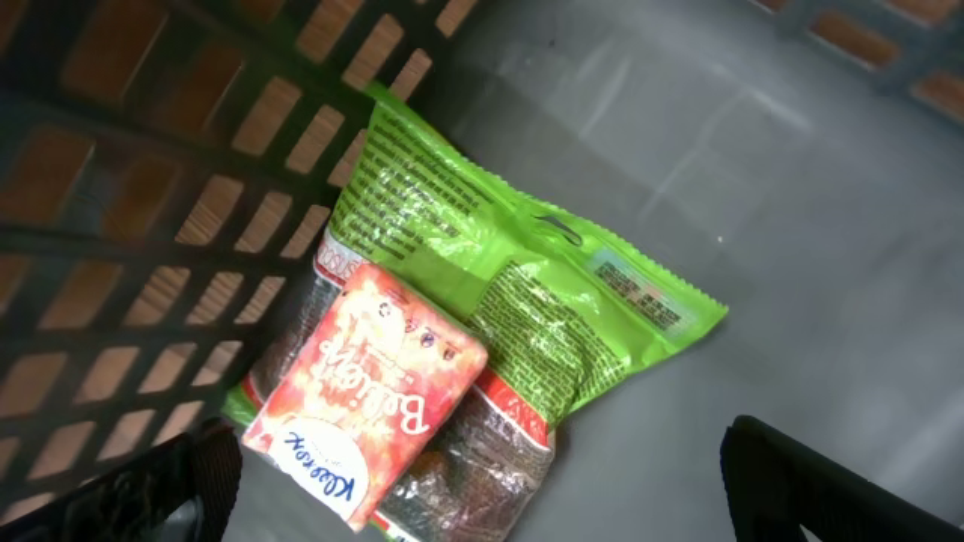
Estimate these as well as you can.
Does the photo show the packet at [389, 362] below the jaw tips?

No.

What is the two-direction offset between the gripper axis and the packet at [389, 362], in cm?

Move 2.9 cm to the left and 2.3 cm down.

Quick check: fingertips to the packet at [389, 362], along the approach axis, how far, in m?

Approx. 0.057 m.

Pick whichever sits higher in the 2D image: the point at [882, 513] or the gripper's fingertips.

The gripper's fingertips are higher in the 2D image.

